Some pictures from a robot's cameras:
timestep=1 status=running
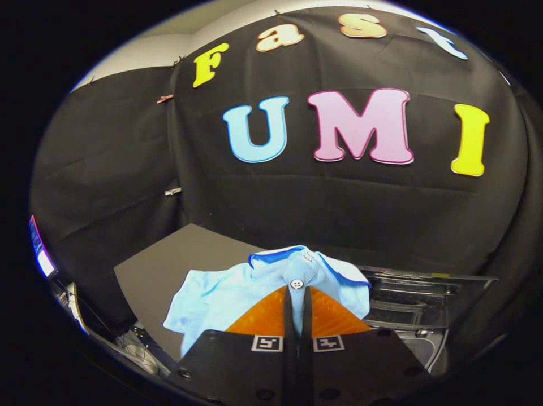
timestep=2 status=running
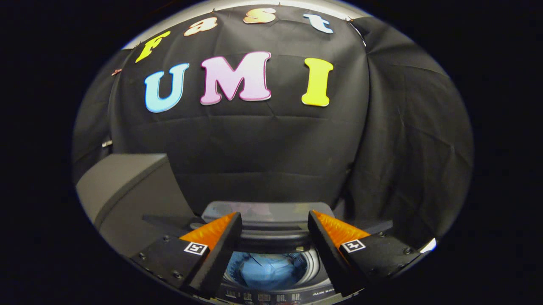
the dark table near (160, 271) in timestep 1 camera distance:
38 cm
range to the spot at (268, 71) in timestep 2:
57 cm
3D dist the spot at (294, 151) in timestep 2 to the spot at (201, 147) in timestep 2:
53 cm
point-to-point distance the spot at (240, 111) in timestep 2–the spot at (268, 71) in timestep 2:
28 cm
